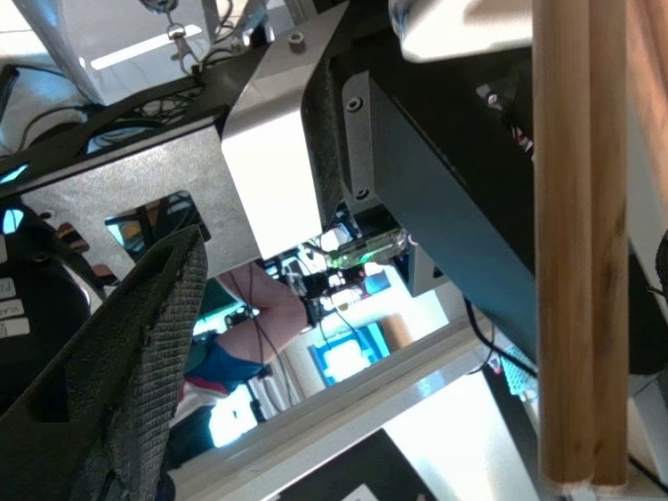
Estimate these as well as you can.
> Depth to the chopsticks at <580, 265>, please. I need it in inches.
3.1 in.
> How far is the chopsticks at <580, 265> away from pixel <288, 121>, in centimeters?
28.2 cm.
